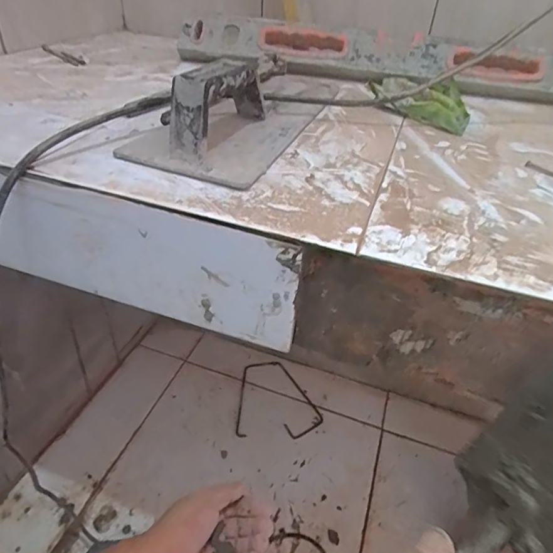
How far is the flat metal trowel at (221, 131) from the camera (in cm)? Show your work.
Edges: (113, 153), (336, 87)
Physical span ≈ 20.5 cm
Apparent span = √((336 − 113)² + (153 − 87)²) = 233 px
Focal length ≈ 430 px
Depth = focal length × physical span / apparent span = 430 × 20.5 / 233 = 37.8 cm
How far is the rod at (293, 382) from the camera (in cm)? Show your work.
Edges: (236, 415), (323, 415)
Physical span ≈ 20.5 cm
Apparent span = 323 − 236 = 87 px
Depth = focal length × physical span / apparent span = 430 × 20.5 / 87 = 101.3 cm
